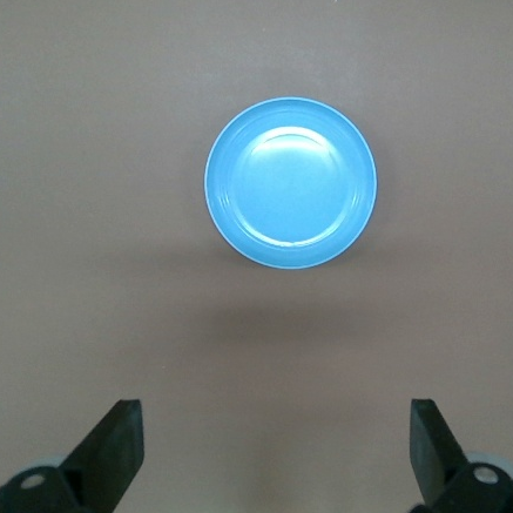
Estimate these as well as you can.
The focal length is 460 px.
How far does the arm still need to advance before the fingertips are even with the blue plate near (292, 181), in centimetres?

approx. 38.9 cm

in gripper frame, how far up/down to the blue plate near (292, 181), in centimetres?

up by 9.5 cm

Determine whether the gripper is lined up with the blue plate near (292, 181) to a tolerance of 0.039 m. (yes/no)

no

